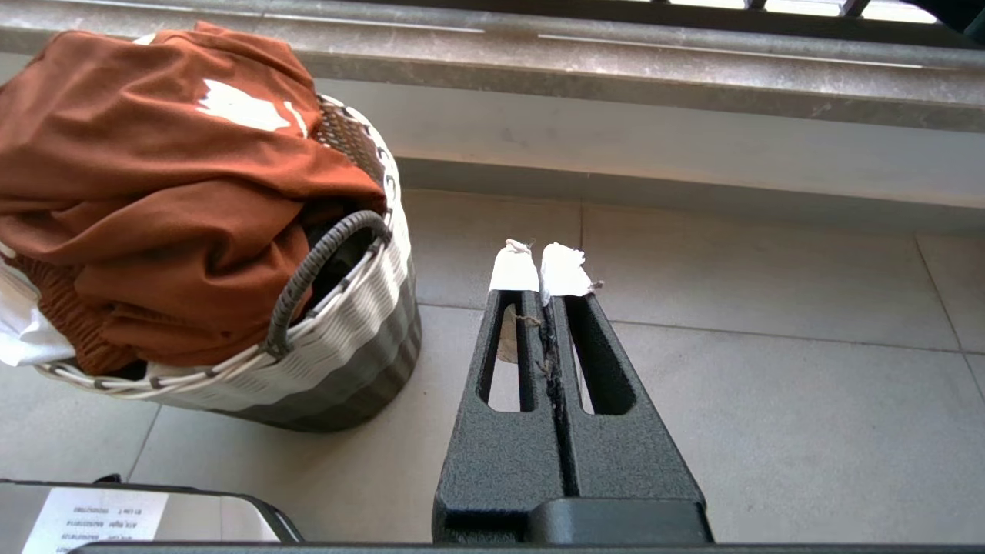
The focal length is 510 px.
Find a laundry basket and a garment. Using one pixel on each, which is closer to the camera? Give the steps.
Laundry basket: at (309, 382), depth ≈ 47.8 cm
Garment: at (169, 175), depth ≈ 35.7 cm
Comparison: 35.7 < 47.8
Closer: garment
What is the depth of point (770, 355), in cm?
77.5
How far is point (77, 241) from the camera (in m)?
0.34
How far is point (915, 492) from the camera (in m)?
0.69
